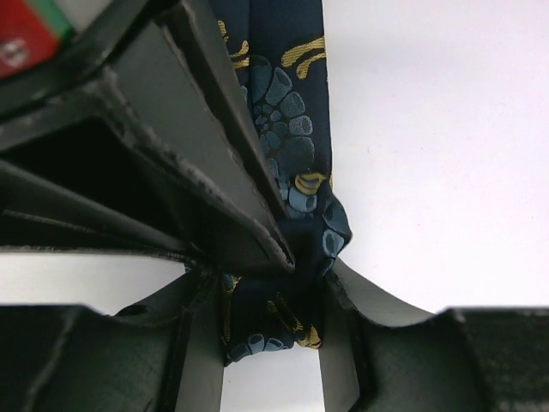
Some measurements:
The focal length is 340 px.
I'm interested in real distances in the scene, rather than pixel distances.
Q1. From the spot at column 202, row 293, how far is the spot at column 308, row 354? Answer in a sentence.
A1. The vector from the spot at column 202, row 293 to the spot at column 308, row 354 has a length of 0.097 m.

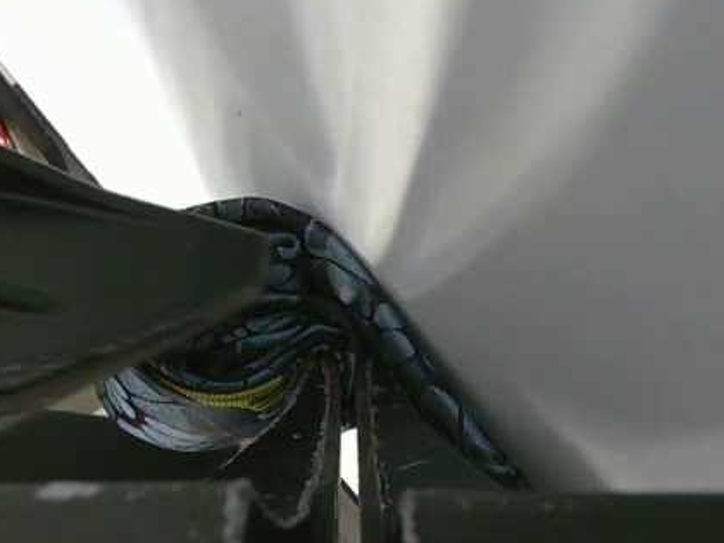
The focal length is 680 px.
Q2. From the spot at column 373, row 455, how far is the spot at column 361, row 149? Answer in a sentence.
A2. The vector from the spot at column 373, row 455 to the spot at column 361, row 149 has a length of 0.053 m.

